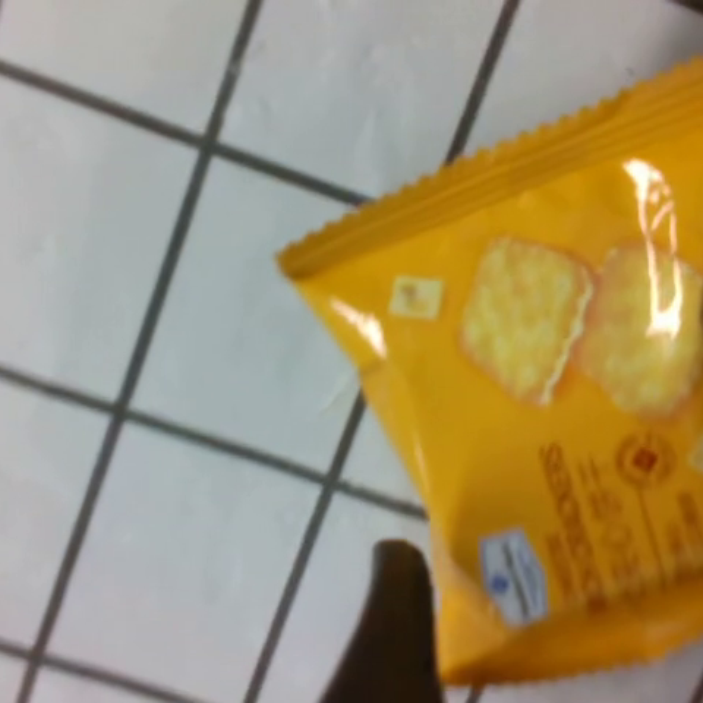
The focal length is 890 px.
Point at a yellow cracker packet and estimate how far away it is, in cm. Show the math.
Pixel: (577, 425)
Edges: (496, 145), (691, 637)
Size in the image = √((691 − 496)² + (637 − 145)²) = 529 px
Physical size ≈ 8.9 cm
Distance from the camera = focal length × physical size ÷ size in the image = 890 × 8.9 ÷ 529 = 15.0 cm
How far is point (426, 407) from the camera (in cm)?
14.9
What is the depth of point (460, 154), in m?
0.156
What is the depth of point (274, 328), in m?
0.161
